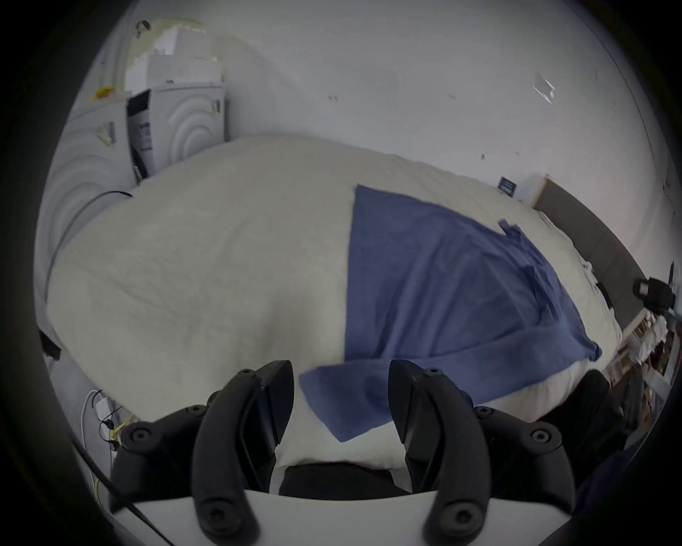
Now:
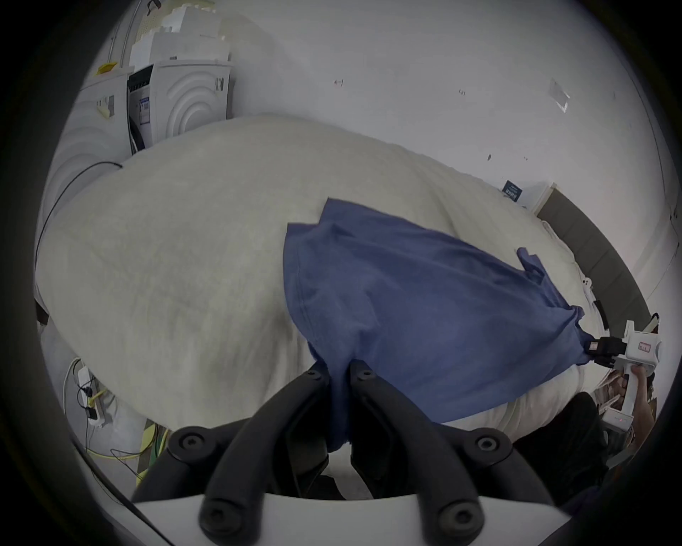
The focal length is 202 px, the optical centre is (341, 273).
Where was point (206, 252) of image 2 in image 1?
[255, 282]
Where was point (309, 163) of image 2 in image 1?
[324, 184]
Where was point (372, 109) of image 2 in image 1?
[367, 121]
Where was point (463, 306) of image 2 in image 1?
[484, 307]
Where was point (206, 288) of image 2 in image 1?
[265, 318]
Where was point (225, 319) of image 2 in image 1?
[293, 345]
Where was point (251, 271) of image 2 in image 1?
[305, 297]
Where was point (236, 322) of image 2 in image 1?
[304, 346]
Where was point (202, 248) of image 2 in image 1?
[250, 279]
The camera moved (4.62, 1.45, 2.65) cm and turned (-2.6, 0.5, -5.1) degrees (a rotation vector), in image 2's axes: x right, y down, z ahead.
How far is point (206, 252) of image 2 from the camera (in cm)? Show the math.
In image 1: (255, 282)
Lens distortion: too large to triangulate
Estimated depth ≈ 18.2 cm
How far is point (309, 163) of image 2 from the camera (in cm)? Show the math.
In image 1: (324, 184)
Lens distortion: too large to triangulate
Estimated depth ≈ 37.9 cm
